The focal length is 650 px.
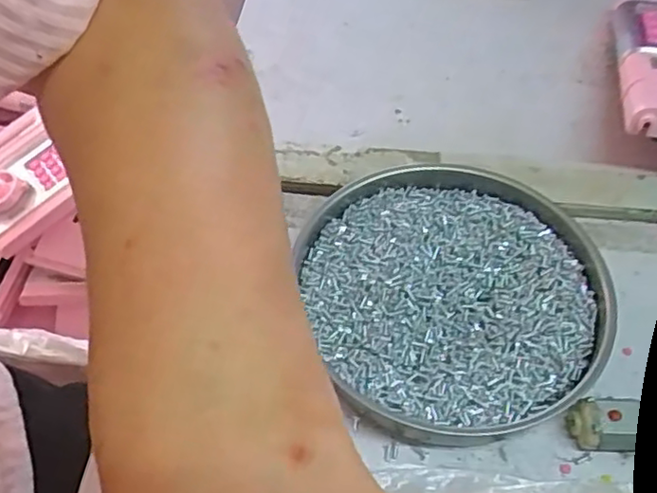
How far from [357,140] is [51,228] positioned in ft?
1.498

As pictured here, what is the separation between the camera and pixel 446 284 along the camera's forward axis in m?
0.295

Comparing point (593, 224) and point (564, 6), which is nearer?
point (593, 224)

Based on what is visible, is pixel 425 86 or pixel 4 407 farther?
pixel 425 86

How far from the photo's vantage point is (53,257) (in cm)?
69.7

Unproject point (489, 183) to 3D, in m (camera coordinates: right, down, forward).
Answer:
(0.080, -0.031, 0.323)

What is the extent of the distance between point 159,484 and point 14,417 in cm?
23.8

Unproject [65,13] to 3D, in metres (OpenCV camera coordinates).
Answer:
(-0.085, -0.076, 0.212)

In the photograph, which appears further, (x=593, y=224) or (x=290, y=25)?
(x=290, y=25)

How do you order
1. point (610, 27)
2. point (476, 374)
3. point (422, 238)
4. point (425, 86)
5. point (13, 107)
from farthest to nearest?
point (13, 107), point (610, 27), point (425, 86), point (422, 238), point (476, 374)

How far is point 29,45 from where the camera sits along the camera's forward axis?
0.215m

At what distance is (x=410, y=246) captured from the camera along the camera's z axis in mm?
300

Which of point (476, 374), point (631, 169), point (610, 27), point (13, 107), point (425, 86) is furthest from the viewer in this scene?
point (13, 107)

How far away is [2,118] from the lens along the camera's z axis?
2.849 ft

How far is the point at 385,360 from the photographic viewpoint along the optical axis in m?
0.272

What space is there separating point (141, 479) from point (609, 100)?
0.348 meters

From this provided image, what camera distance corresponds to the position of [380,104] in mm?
375

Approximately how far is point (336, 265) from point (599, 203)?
14.2 centimetres

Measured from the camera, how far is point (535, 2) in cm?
44.6

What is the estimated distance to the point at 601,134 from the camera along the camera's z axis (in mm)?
364

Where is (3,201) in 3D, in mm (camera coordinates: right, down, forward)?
(-346, -48, 692)

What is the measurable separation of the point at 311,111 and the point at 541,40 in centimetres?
16.0

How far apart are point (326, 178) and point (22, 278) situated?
53.5cm
